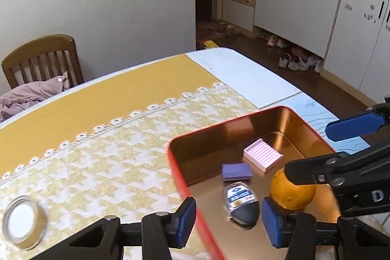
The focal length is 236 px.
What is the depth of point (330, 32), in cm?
172.0
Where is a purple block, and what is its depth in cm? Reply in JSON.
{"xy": [236, 171], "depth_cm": 29.3}
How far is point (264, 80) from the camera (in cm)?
49.7
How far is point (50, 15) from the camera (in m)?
0.696
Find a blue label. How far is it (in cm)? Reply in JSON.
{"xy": [241, 204], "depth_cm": 25.9}
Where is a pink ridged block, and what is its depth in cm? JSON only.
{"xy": [263, 154], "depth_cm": 32.7}
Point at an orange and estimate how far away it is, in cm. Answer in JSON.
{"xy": [293, 193], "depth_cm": 24.2}
